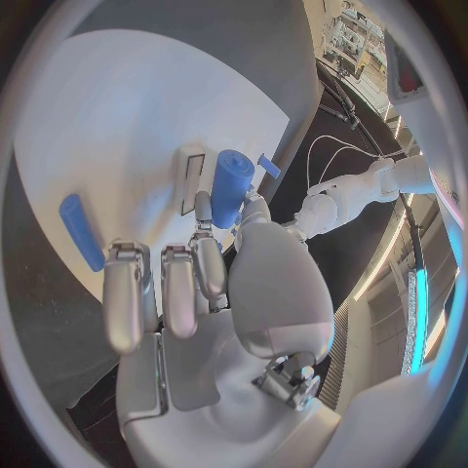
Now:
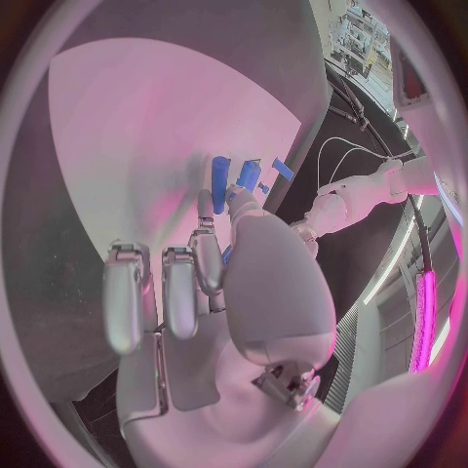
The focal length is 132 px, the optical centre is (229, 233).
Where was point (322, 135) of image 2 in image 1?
[312, 132]
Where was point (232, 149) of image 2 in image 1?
[210, 143]
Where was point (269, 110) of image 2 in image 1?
[252, 101]
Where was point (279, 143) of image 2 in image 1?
[265, 139]
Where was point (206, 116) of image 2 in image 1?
[172, 105]
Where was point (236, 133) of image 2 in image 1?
[212, 124]
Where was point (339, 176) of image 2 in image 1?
[330, 176]
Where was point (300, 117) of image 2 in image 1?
[289, 113]
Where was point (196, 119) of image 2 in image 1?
[159, 108]
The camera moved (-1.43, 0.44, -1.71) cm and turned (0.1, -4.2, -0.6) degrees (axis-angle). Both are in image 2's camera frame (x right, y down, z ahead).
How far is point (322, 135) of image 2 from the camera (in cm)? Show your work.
Same point in image 1: (312, 132)
Lens distortion: too large to triangulate
Depth: about 48.7 cm
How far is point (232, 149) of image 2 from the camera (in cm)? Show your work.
Same point in image 1: (210, 143)
Lens distortion: too large to triangulate
Depth: about 13.6 cm
